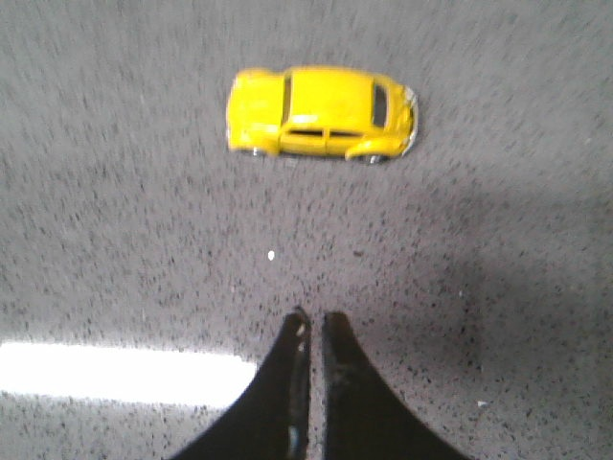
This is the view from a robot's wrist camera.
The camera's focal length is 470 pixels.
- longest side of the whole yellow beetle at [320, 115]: 11.0 cm
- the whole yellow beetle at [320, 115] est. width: 4.9 cm
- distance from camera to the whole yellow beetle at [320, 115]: 24.6 cm
